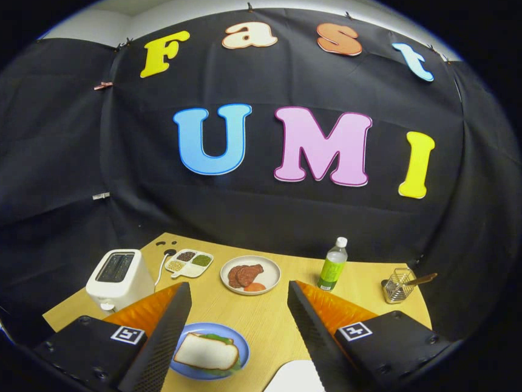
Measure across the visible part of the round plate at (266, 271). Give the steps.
True span ≈ 19.9 cm
Edges: (220, 273), (280, 277)
Span in the image = √((280 − 220)² + (277 − 273)²) = 60 px
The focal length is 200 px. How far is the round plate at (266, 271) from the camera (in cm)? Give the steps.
Distance = focal length × true span ÷ span in the image = 200 × 19.9 ÷ 60 = 66.3 cm
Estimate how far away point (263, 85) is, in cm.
60.4
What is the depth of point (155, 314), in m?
0.09
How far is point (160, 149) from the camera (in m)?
0.83
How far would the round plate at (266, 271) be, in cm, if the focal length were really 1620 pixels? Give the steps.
Distance = focal length × true span ÷ span in the image = 1620 × 19.9 ÷ 60 = 537.3 cm
